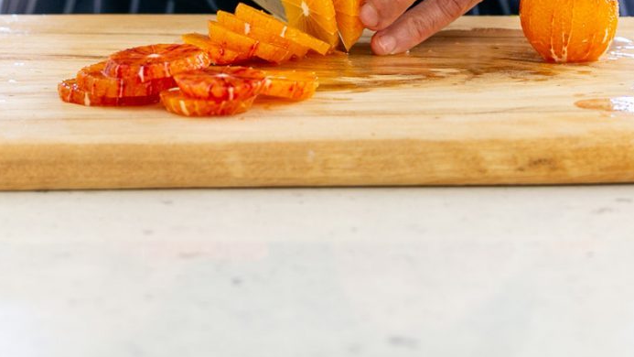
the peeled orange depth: 130 cm.
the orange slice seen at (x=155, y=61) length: 6 cm.
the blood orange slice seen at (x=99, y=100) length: 6 cm.
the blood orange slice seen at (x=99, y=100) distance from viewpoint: 120 cm.
